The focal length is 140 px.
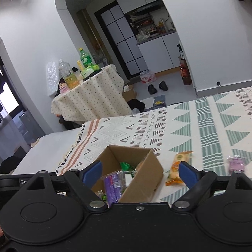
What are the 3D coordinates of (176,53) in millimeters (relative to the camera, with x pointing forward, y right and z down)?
(2269, 889, -1323)

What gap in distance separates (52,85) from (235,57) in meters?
2.138

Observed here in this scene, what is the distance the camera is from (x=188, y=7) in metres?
0.914

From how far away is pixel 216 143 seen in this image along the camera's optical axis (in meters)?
0.347

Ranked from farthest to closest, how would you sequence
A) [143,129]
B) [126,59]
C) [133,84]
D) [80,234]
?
[126,59] > [133,84] > [143,129] > [80,234]

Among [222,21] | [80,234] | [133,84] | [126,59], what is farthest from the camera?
[126,59]

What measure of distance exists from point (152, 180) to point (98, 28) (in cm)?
359.7

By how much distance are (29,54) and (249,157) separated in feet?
7.108

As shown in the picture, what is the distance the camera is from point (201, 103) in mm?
533

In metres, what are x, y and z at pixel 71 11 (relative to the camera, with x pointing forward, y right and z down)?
(2.355, -1.330, -2.582)

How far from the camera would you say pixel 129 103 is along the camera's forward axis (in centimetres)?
182.1

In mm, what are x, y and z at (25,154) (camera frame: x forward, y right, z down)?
(2262, -1946, 531)

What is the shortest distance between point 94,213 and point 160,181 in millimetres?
325

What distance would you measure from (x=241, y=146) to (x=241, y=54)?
1.338 meters

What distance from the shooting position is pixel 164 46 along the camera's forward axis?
227.1cm

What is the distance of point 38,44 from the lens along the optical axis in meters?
1.458

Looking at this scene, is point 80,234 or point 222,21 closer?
point 80,234

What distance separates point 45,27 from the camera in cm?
136.8

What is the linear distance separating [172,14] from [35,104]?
70.02 inches

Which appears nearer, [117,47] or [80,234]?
[80,234]

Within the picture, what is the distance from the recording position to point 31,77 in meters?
1.446

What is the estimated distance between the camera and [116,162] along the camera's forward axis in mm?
422

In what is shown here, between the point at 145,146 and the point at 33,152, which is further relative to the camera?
the point at 33,152
